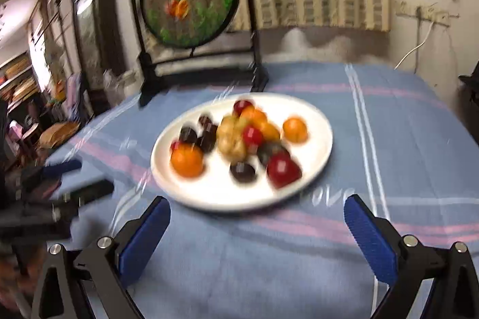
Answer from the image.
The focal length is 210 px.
Tell me the distance from the viewpoint to the dark purple fruit at (243, 172). (in inches) A rough figure will do. Return JSON. -> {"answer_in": 9}
Give the depth of the red apple at (282, 171) relative to the camera. (in inches) A rough figure will do. Return JSON. -> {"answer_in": 8}
would the dark purple fruit at (243, 172) be more than 2 in across
Return JSON. -> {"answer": false}
the depth at the white plate in inches? A rough figure will do. Return JSON. -> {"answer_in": 10}
From the camera, how far is the cloth at (245, 282) in inches? A rough figure will do. Return JSON. -> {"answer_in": 6}
